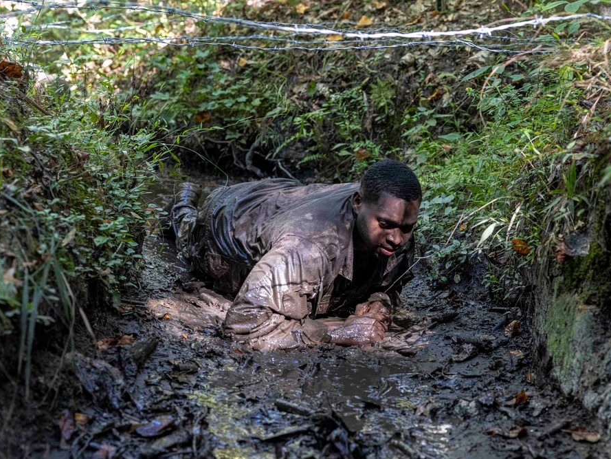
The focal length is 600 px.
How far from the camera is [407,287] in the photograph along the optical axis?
5537mm

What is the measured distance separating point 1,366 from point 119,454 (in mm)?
655

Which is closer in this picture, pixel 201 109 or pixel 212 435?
pixel 212 435

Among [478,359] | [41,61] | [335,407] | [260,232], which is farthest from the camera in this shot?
[41,61]

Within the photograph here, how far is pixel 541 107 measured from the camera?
4.81 meters

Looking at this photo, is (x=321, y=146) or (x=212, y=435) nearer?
(x=212, y=435)

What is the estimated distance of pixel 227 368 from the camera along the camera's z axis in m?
3.66

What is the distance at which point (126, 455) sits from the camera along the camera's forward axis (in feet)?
8.87

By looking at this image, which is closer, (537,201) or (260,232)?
(537,201)

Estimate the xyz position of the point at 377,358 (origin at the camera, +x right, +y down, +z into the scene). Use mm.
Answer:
(476, 852, 3976)

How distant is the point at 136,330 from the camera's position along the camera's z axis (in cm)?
388

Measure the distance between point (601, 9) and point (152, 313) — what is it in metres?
5.24

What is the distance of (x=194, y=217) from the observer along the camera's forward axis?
5919 mm

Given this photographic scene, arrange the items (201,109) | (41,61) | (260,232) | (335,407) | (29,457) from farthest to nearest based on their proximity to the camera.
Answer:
(201,109), (41,61), (260,232), (335,407), (29,457)

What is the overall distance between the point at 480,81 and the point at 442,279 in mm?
2791

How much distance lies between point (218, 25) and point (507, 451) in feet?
26.2

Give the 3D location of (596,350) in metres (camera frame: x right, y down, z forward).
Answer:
(1.43, 0.59, 2.98)

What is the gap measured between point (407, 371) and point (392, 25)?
5703 millimetres

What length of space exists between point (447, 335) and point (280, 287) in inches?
49.5

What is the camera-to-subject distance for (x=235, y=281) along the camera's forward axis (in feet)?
16.2

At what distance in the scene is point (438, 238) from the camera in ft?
18.3

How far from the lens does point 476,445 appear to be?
297cm

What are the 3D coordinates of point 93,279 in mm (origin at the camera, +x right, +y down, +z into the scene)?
(-1273, 302, 3587)
